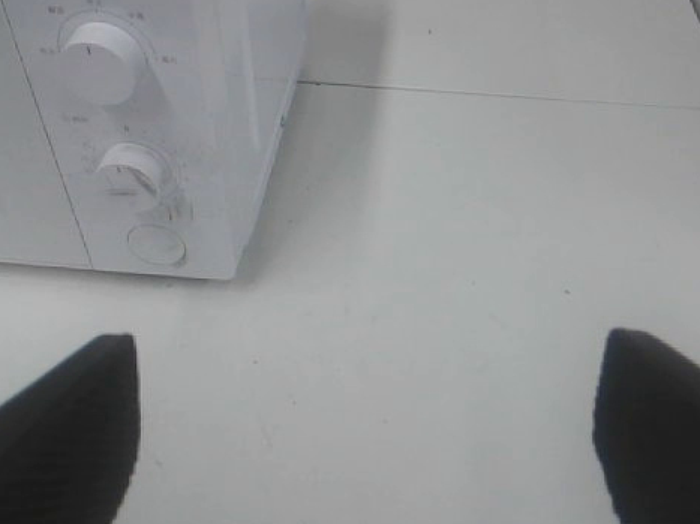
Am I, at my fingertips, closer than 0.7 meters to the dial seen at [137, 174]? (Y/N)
Y.
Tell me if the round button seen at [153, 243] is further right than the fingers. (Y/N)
N.
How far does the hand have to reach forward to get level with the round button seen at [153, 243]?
0.321 meters.
